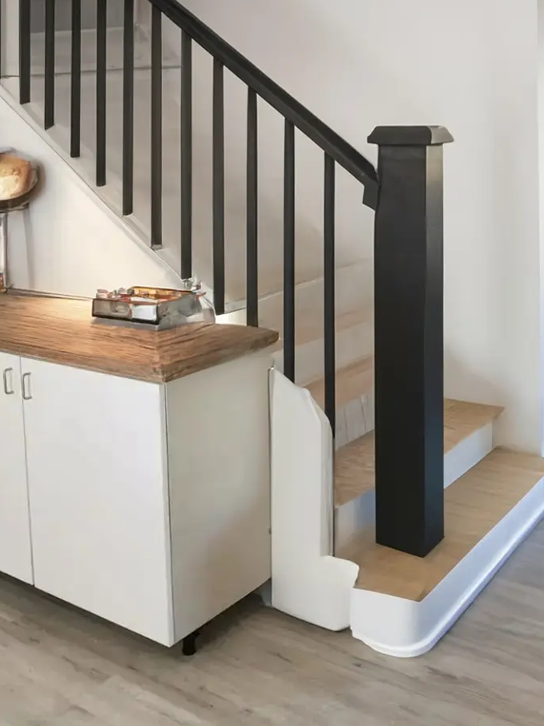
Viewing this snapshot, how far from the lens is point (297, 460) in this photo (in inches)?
100

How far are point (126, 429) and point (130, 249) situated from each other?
3.33 ft

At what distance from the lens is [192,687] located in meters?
2.38

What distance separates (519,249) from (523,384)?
1.73 feet

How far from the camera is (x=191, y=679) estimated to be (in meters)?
2.42

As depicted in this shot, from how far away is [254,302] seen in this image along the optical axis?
8.99ft

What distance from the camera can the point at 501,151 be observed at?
337cm

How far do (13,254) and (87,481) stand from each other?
1.35m

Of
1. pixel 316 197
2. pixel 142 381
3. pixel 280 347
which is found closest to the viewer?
pixel 142 381

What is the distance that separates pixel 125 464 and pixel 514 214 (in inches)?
72.2

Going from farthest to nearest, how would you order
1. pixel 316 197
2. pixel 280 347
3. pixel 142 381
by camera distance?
1. pixel 316 197
2. pixel 280 347
3. pixel 142 381

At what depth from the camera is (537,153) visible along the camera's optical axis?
328 centimetres

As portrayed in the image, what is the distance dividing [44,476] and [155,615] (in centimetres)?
52

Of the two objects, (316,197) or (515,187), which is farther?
(316,197)

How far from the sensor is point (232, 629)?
8.65 feet

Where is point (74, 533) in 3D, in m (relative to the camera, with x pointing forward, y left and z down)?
(2.57, 0.54, 0.46)

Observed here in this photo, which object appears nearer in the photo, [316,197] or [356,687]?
[356,687]

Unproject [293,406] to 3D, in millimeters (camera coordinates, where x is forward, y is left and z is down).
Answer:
(2528, -62, 118)

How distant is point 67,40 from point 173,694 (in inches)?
110

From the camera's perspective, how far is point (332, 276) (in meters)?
2.59

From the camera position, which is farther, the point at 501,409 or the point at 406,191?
the point at 501,409

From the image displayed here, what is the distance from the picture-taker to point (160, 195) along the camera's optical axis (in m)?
3.20

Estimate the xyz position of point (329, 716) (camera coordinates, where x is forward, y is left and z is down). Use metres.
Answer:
(2.24, -0.14, 0.84)
